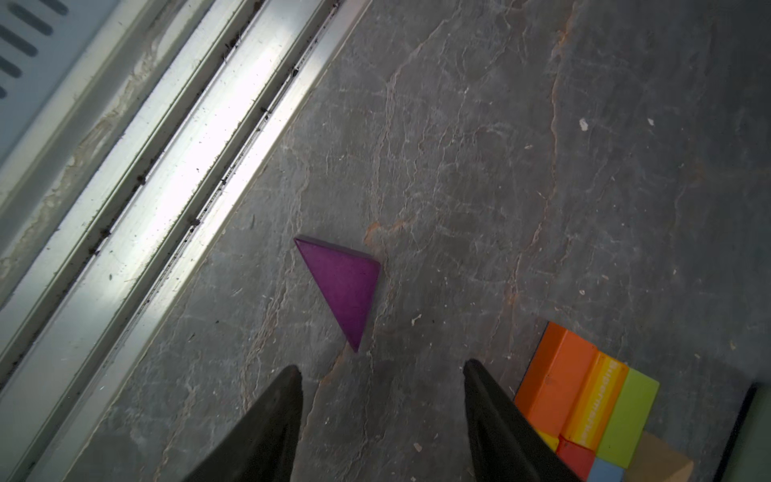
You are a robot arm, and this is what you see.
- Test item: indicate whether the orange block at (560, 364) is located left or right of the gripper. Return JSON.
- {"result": "right"}
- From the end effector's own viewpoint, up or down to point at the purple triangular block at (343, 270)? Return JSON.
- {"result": "up"}
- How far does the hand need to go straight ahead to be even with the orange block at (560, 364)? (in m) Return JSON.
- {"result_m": 0.056}
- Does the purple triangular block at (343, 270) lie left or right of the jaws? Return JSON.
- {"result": "left"}
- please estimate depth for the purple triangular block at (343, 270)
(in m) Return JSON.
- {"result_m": 0.123}
